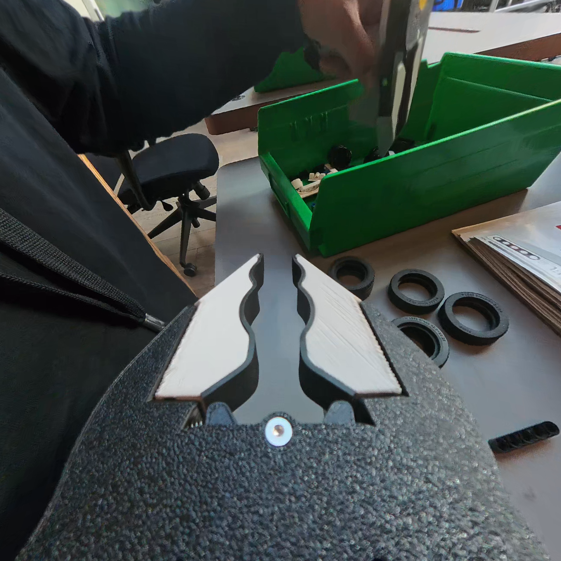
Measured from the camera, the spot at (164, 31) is 250 millimeters away.
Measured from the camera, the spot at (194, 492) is 43 millimeters away.
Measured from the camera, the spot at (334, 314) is 90 millimeters away.
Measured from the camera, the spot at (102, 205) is 216 millimeters away.
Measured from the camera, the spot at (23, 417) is 115 millimeters away.
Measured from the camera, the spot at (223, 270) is 280 millimeters away.
